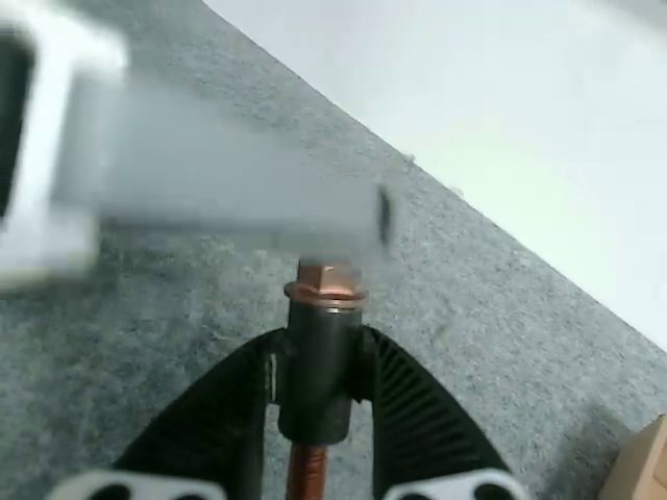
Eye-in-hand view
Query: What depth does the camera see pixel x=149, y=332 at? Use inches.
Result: 9.1 in
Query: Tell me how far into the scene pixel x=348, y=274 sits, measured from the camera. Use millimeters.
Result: 123 mm
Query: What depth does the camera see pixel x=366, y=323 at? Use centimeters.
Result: 29.5 cm
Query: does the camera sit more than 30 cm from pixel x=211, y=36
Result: Yes
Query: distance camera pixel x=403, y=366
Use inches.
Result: 4.3 in
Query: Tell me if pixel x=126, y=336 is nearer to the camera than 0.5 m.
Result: Yes
